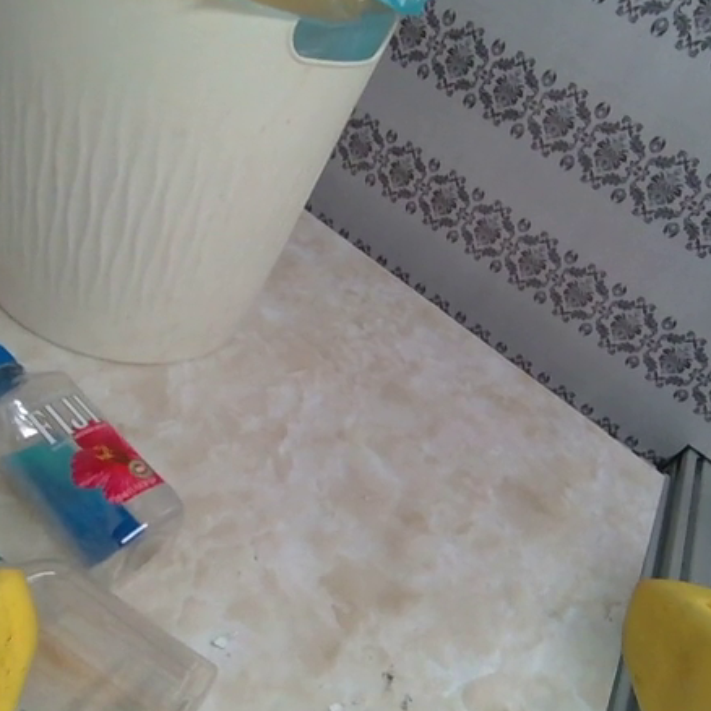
Q1. how far are the fingertips from the red label in inches? Round it. Reply in plain English.
A1. Something like 10 inches.

Q2. lateral offset of the bin located at column 158, row 120 from the end effector's fingertips. Give it in inches. Round it. Reply in plain English.
A2. 4 inches to the left to line up with the bin located at column 158, row 120.

Q3. tool tip to the blue-capped bottle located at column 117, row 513, distance please
Give it in inches. Round it. Reply in plain English.
A3. 10 inches from the fingertips.

